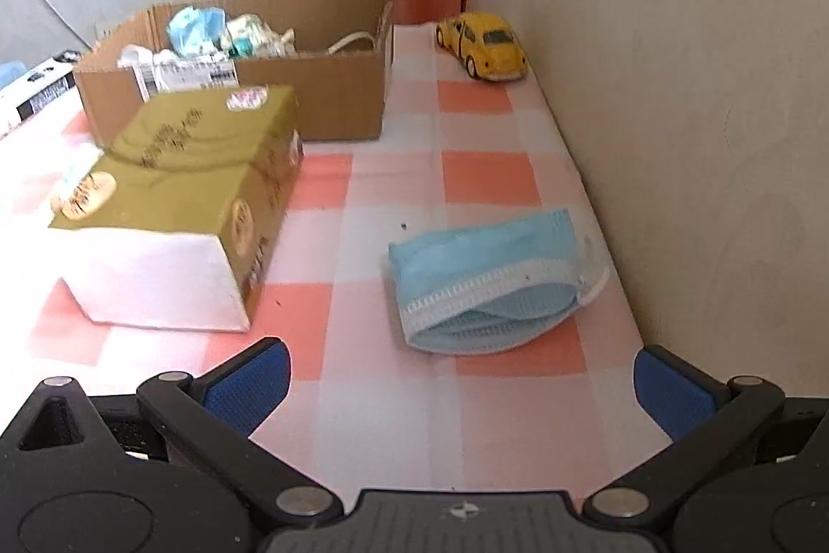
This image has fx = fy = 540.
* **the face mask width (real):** 2.1 inches
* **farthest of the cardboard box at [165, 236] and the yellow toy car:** The yellow toy car
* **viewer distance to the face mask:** 8.4 inches
